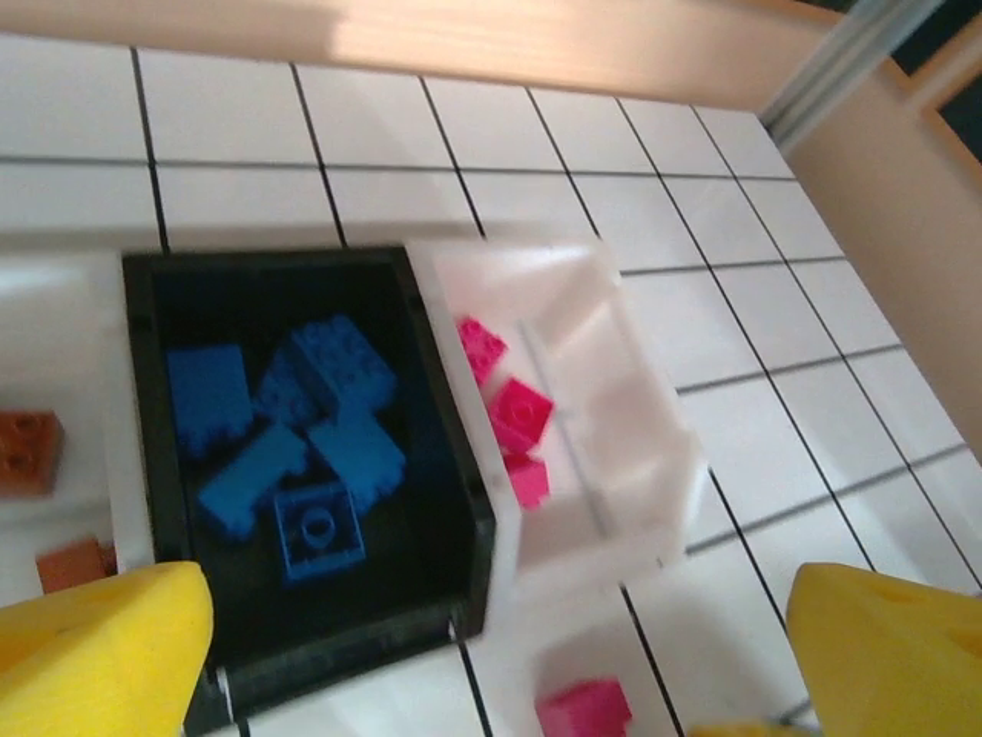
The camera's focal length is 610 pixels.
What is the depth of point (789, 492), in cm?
41.9
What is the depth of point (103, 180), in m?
0.335
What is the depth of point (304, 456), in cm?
27.4
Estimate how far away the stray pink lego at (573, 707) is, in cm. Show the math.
Physical size ≈ 4.2 cm
Endpoints: (537, 707), (628, 707)
Size in pixels = 628 - 537 = 91 px
Distance from the camera = focal length · physical size / size in pixels = 610 · 4.2 / 91 = 28.2 cm
